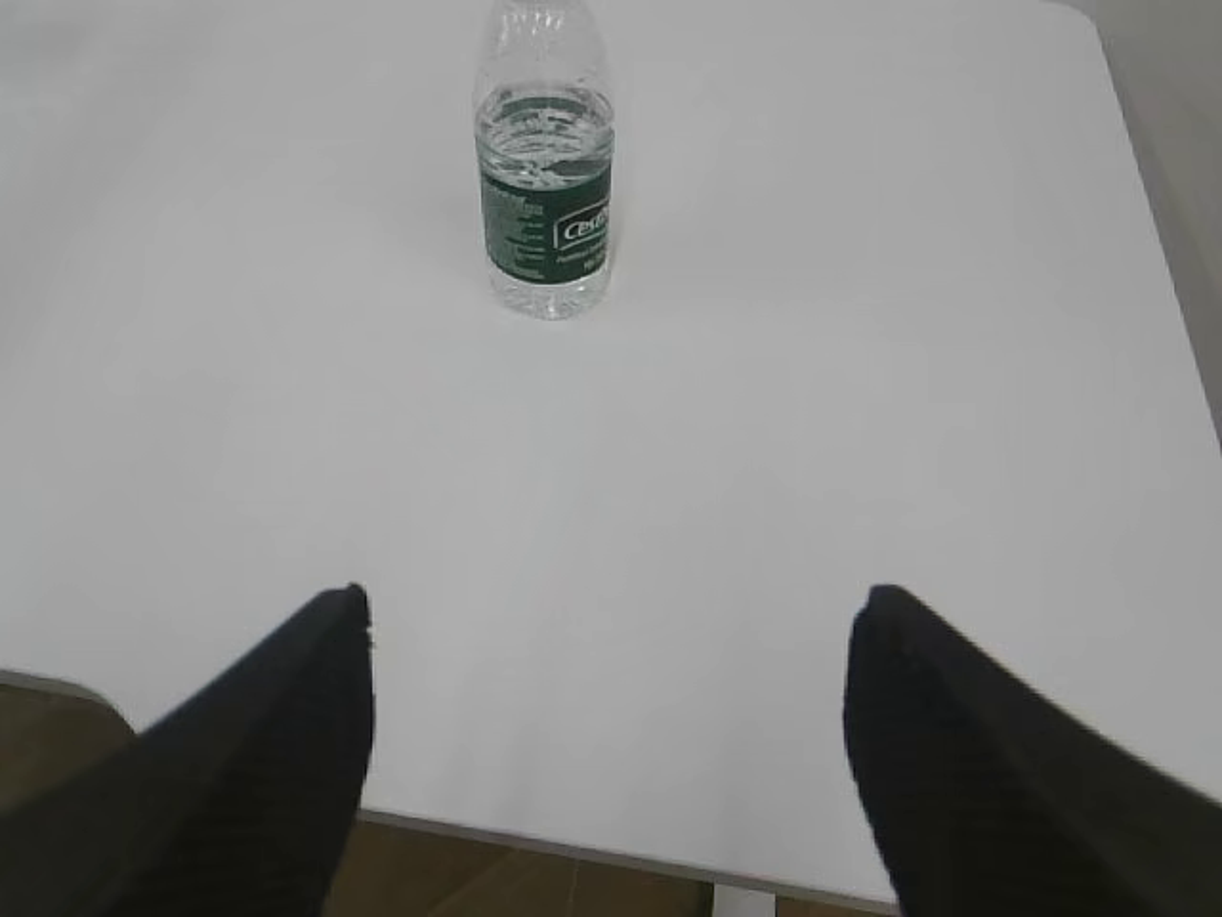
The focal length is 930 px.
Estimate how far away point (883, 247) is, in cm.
50.1
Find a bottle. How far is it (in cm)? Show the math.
Pixel: (545, 115)
Edges: (481, 162), (612, 155)
Apparent size = sqrt((612 - 481)^2 + (162 - 155)^2) = 131 px
Actual size: about 5.6 cm
Distance = focal length * actual size / apparent size = 930 * 5.6 / 131 = 39.8 cm
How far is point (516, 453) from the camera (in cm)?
40.9
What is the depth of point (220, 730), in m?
0.08
